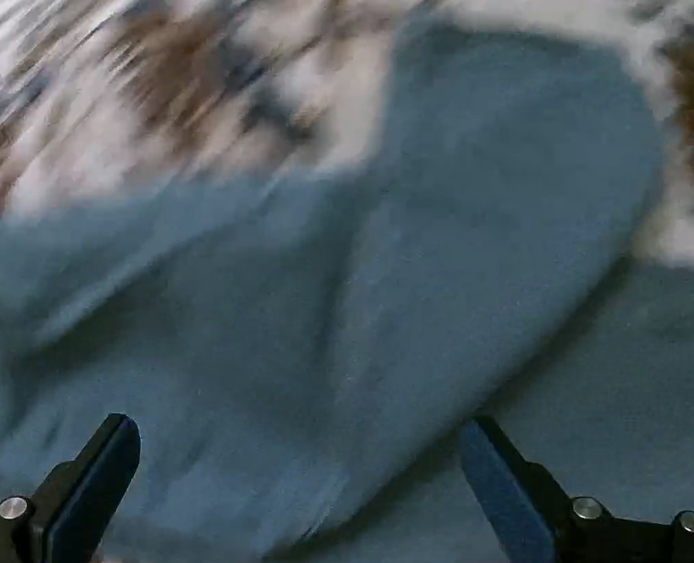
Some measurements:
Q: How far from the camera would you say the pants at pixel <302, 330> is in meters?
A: 0.181 m.
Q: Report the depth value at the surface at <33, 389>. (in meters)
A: 0.192 m.
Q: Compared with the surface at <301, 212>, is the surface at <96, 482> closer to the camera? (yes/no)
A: Yes.
